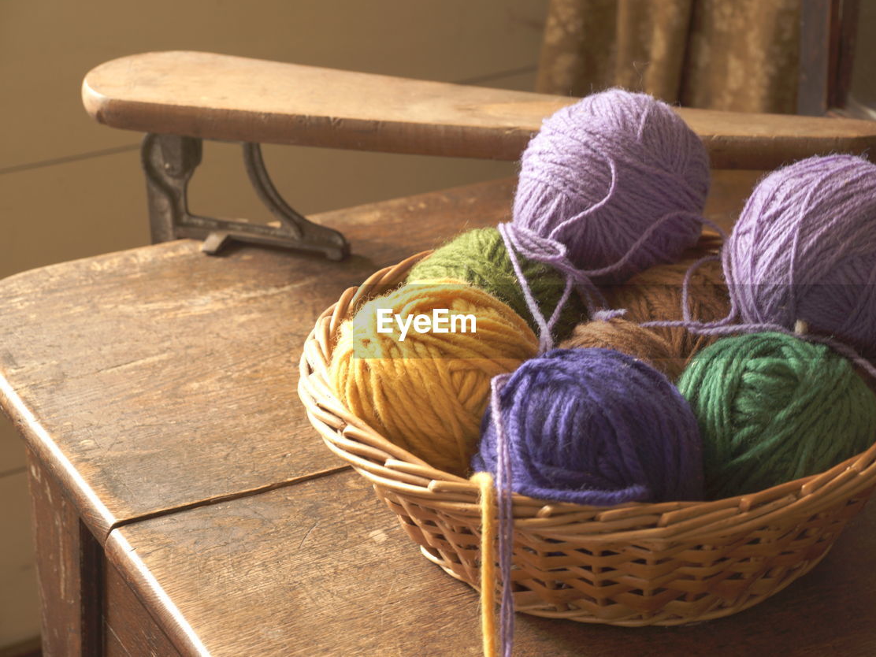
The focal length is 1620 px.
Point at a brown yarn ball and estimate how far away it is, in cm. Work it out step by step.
Pixel: (669, 306)
Edge pixels: (605, 291), (727, 315)
Span in pixels = sqrt((727 - 605)^2 + (315 - 291)^2) = 124 px
Real span: about 6.7 cm
Distance = focal length * real span / span in pixels = 1620 * 6.7 / 124 = 87.5 cm
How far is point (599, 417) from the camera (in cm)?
70.2
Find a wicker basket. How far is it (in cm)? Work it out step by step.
Pixel: (621, 536)
Edge pixels: (328, 445), (833, 541)
Span in pixels = sqrt((833 - 328)^2 + (541 - 445)^2) = 514 px
Real span: about 22.7 cm
Distance = focal length * real span / span in pixels = 1620 * 22.7 / 514 = 71.5 cm
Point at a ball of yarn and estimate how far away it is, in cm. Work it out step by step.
Pixel: (594, 432)
Edge pixels: (487, 412), (699, 450)
Span in pixels = sqrt((699 - 487)^2 + (450 - 412)^2) = 215 px
Real span: about 9.4 cm
Distance = focal length * real span / span in pixels = 1620 * 9.4 / 215 = 70.8 cm
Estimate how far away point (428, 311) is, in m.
0.775
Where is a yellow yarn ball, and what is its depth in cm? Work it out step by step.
Pixel: (428, 369)
Edge pixels: (350, 411), (519, 316)
Span in pixels = sqrt((519 - 350)^2 + (411 - 316)^2) = 194 px
Real span: about 9.0 cm
Distance = focal length * real span / span in pixels = 1620 * 9.0 / 194 = 75.2 cm
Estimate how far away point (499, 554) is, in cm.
69.9
